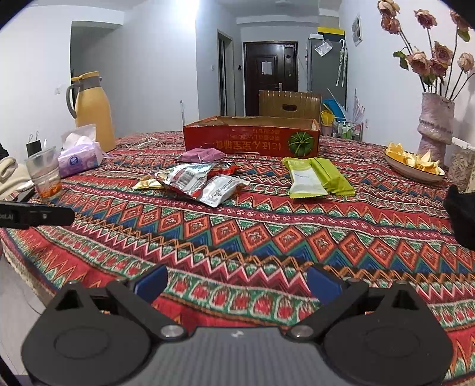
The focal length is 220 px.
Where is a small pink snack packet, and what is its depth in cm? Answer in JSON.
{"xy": [202, 155], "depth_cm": 45.2}
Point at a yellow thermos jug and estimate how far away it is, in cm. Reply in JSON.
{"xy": [90, 111], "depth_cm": 55.8}
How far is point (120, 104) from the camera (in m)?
2.944
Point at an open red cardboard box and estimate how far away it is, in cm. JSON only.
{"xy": [252, 141], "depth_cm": 48.1}
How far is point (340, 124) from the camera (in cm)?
178.4
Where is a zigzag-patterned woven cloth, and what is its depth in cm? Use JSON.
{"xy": [267, 226], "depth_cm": 25.3}
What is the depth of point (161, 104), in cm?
280.6
